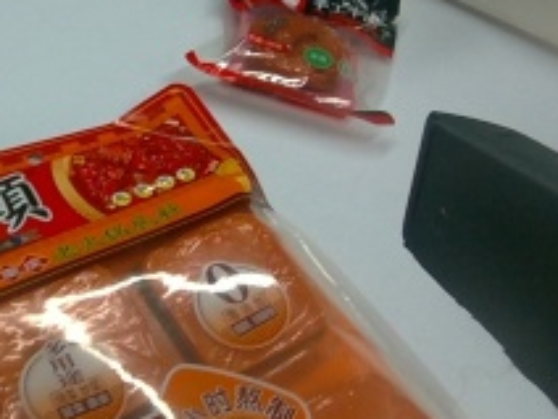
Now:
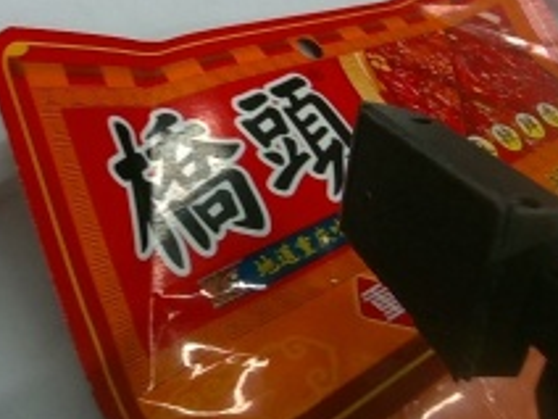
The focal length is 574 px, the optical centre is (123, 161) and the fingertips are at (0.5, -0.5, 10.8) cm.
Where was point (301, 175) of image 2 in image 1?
out of view
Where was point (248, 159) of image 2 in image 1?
out of view
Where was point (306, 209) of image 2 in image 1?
out of view
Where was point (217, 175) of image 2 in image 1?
out of view
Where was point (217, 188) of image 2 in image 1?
out of view
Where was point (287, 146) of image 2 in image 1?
out of view
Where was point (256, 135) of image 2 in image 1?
out of view
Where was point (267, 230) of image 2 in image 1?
out of view
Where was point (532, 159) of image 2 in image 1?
[154, 200]
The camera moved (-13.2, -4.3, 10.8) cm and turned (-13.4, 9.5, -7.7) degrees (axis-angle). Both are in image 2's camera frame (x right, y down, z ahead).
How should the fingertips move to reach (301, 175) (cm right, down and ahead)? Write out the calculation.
Same point in image 1: out of view, so can't triangulate
Estimated depth ~ 12.4 cm
Right of the camera = (x - centre x) * depth / focal length = (301 - 123) * 12.4 / 574 = 3.8 cm
Down from the camera = (y - centre y) * depth / focal length = (175 - 161) * 12.4 / 574 = 0.3 cm
From the fingertips = (right, down, depth) - fingertips = (3.8, 0.3, 12.4) - (0.5, -0.5, 10.8) = (3.3, 0.8, 1.6) cm
Between the fingers? maybe
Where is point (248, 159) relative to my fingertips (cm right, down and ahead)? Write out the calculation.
Same point in image 1: out of view, so can't triangulate
Estimated depth ~ 12.2 cm
Right of the camera = (x - centre x) * depth / focal length = (248 - 123) * 12.2 / 574 = 2.7 cm
Down from the camera = (y - centre y) * depth / focal length = (159 - 161) * 12.2 / 574 = 0.0 cm
From the fingertips = (right, down, depth) - fingertips = (2.7, 0.0, 12.2) - (0.5, -0.5, 10.8) = (2.2, 0.5, 1.4) cm
Between the fingers? maybe
